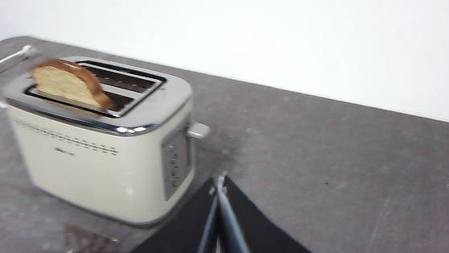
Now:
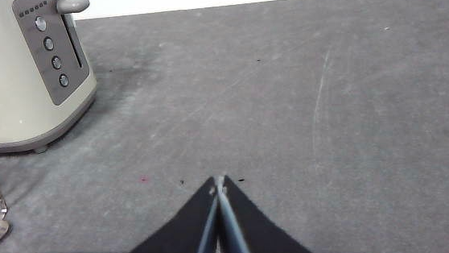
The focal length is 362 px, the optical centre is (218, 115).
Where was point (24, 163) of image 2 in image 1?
[135, 233]
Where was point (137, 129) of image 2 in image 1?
hidden
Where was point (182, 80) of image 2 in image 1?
[259, 185]
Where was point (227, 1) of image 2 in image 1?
[314, 92]
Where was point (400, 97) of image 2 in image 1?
out of view
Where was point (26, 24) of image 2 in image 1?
[165, 151]
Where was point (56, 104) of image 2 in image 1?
[166, 200]
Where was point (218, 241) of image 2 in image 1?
on the gripper
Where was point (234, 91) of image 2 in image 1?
[299, 215]
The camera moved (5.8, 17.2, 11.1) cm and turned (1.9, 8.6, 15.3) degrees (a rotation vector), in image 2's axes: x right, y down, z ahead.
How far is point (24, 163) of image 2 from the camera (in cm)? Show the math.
In image 1: (135, 233)
Lens distortion: small
Corrected for the turn = (135, 233) rotated by (-1.9, -8.6, -15.3) degrees = (113, 278)
Shift in y = 278 - 163 = 115 px
Pixels from centre = 278 - 115 = 163 px
Depth = (focal length * move down - pixels from centre * move ahead) / shift = (362 * 17.2 - 163 * 11.1) / 115 = (6226.4 - 1809.3) / 115 = 4417.1 / 115 = 38.4 cm
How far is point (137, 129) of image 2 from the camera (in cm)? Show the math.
In image 1: hidden, so can't triangulate
Estimated depth ~ 40.5 cm
